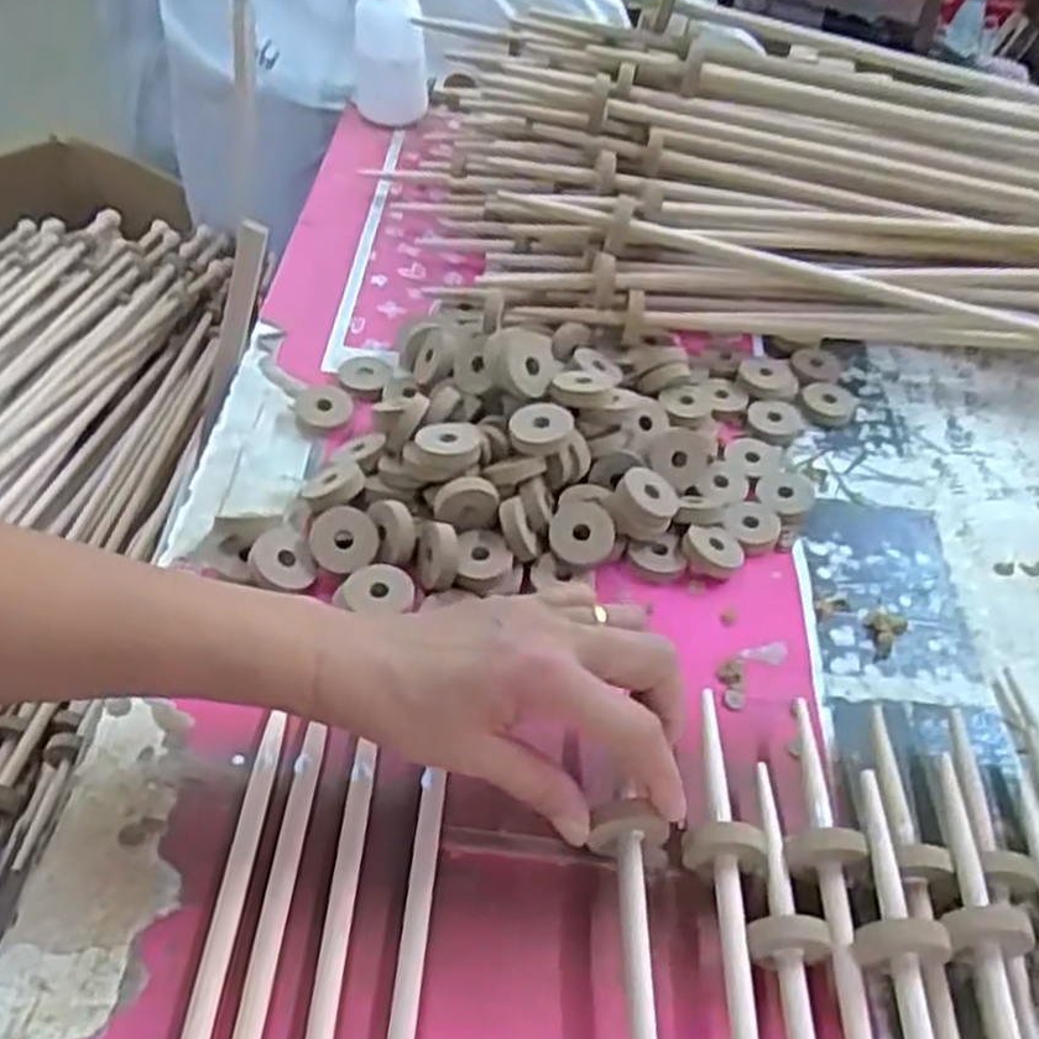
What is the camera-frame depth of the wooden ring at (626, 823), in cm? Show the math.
Edge pixels: (590, 828), (670, 828)
Real size across the view ≈ 3.4 cm
Size in the image = 670 − 590 = 80 px
Focal length ≈ 940 px
Distance = focal length × real size ÷ size in the image = 940 × 3.4 ÷ 80 = 40.0 cm
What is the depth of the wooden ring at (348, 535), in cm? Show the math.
Edge pixels: (307, 539), (380, 539)
Real size across the view ≈ 3.9 cm
Size in the image = 380 − 307 = 73 px
Distance = focal length × real size ÷ size in the image = 940 × 3.9 ÷ 73 = 50.2 cm
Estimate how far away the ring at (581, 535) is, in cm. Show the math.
Edge pixels: (581, 499), (581, 571)
Real size across the view ≈ 3.9 cm
Size in the image = 571 − 499 = 72 px
Distance = focal length × real size ÷ size in the image = 940 × 3.9 ÷ 72 = 50.9 cm
